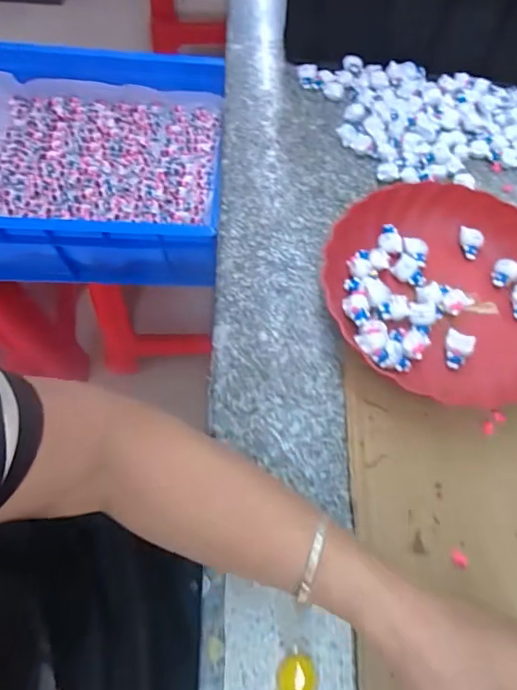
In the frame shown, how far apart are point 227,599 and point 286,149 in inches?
18.70

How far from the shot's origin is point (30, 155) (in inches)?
33.12

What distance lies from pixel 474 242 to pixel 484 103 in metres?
0.239

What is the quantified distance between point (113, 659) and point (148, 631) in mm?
31

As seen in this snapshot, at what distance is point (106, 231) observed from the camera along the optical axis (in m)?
0.650

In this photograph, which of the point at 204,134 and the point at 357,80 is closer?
the point at 357,80

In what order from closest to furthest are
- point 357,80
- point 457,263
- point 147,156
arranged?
point 457,263
point 357,80
point 147,156

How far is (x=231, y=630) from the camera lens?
14.17 inches

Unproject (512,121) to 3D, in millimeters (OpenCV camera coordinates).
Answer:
(336, -296, 550)

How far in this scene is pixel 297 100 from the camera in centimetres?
61.4

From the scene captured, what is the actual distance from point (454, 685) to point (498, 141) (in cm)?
57.0

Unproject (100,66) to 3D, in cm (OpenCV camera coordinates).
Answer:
(-28.1, -50.7, 82.8)

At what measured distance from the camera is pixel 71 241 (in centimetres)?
67.9

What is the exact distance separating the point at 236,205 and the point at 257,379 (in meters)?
0.213

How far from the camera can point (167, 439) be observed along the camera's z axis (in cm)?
31.2

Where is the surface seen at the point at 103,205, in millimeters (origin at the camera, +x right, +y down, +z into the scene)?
(-248, -234, 783)

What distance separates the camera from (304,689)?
13.63 inches

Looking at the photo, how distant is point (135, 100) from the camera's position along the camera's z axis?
87.9 cm

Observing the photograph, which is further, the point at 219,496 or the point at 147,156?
the point at 147,156

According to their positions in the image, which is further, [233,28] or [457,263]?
[233,28]

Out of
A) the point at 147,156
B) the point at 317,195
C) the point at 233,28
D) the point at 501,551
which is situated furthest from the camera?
the point at 147,156

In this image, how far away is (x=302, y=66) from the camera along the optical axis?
61.4cm

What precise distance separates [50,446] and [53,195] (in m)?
0.623
